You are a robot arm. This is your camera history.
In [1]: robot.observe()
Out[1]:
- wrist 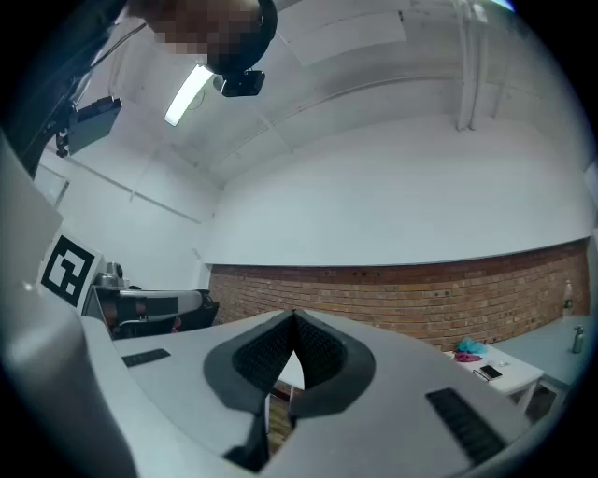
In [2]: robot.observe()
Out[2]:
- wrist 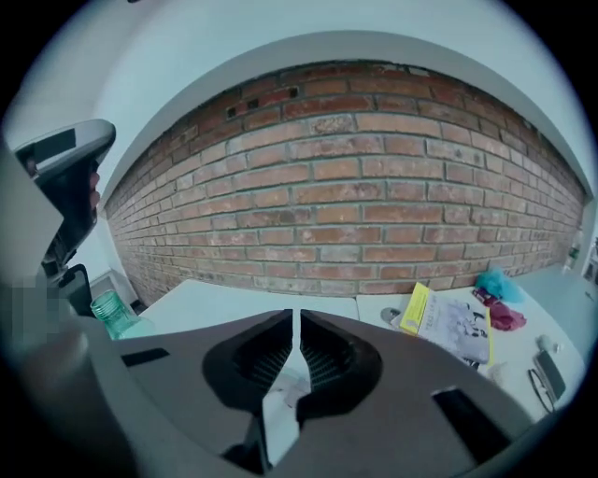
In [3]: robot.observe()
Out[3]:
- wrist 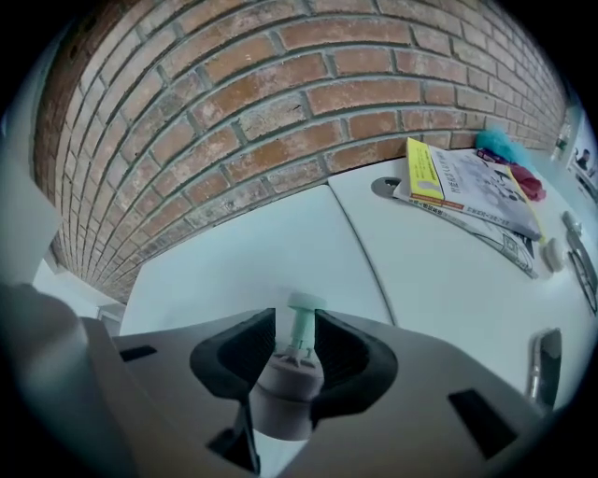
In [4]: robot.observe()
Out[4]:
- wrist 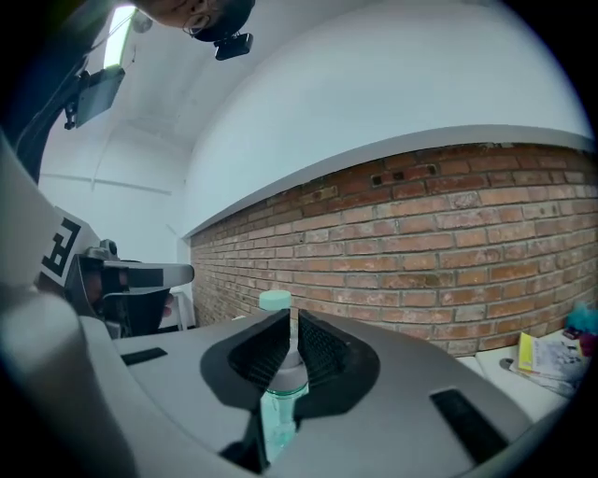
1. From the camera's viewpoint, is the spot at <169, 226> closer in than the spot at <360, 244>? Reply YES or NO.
NO
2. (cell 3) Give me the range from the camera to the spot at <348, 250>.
About 0.18 m
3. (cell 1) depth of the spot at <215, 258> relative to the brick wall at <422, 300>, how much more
About 1.22 m
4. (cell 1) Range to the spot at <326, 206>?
About 1.27 m
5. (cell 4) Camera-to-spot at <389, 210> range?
About 0.41 m
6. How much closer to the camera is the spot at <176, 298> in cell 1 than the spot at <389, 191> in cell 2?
0.17 m
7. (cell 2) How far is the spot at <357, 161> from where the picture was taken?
About 0.30 m
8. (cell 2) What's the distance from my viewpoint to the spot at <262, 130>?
About 0.32 m
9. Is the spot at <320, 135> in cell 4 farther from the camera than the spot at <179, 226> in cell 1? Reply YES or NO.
NO
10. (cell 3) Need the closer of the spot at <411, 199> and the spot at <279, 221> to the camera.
The spot at <411, 199>
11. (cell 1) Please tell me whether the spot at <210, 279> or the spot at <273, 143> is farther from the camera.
The spot at <210, 279>
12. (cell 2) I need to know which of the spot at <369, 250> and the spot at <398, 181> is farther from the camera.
The spot at <369, 250>
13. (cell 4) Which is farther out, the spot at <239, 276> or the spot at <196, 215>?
The spot at <196, 215>
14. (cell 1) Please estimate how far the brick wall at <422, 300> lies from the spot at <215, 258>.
About 2.47 m
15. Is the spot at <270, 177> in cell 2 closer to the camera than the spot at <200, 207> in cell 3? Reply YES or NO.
NO
